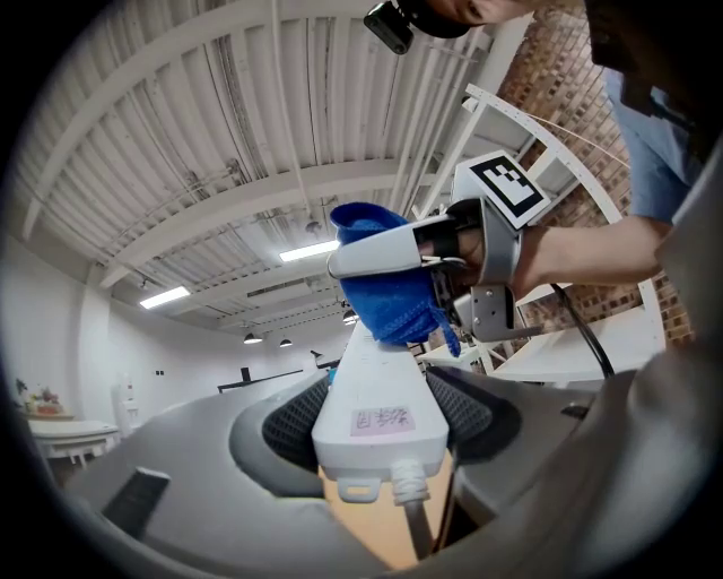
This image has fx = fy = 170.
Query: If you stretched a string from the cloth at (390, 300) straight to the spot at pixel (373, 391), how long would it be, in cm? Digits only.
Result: 6.8
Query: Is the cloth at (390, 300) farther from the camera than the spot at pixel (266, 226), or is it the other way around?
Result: spot at pixel (266, 226)
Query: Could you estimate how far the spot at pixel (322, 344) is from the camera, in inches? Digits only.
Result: 159.7
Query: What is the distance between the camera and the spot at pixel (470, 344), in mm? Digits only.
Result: 1319
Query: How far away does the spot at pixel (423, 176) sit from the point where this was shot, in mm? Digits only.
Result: 1736
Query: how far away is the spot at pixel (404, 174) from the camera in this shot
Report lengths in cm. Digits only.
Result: 171.9
